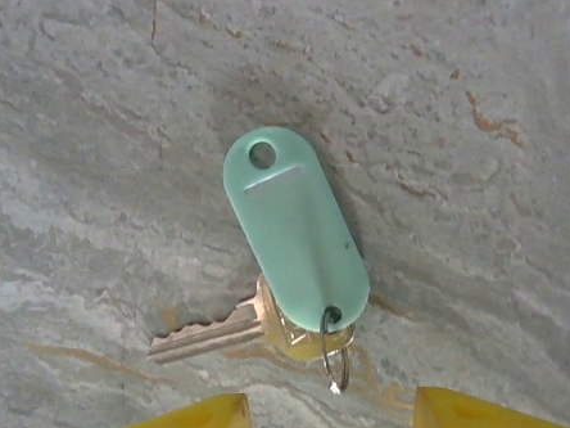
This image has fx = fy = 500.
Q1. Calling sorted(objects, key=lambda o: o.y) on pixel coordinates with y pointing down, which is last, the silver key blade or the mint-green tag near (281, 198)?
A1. The silver key blade

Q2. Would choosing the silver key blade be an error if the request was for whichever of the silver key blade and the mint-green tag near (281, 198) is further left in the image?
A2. No

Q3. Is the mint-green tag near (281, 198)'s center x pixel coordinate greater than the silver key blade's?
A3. Yes

